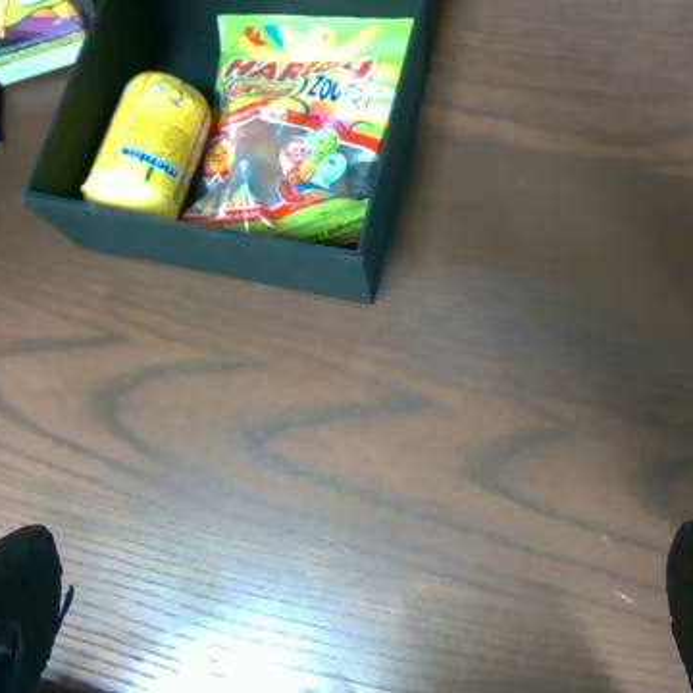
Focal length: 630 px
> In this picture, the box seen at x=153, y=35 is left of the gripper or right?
Looks like left.
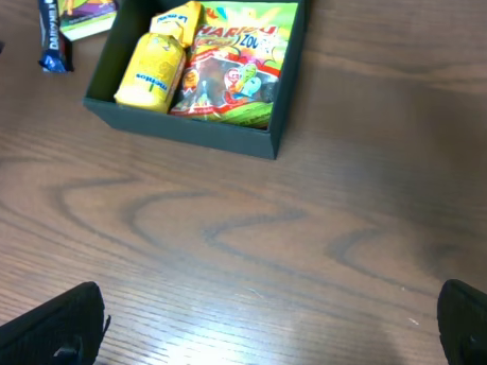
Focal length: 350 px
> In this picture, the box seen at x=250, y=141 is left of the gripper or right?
Looks like left.
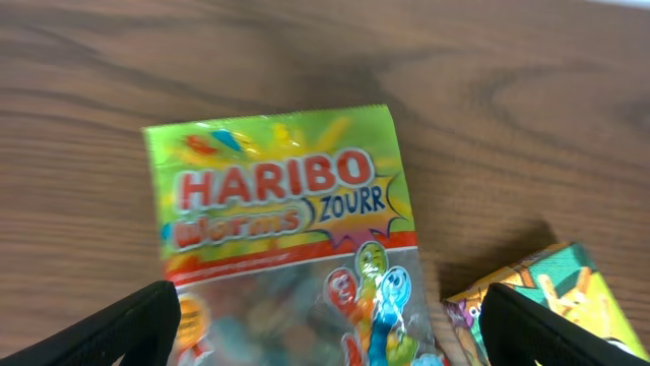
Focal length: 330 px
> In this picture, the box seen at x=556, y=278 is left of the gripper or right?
Looks like right.
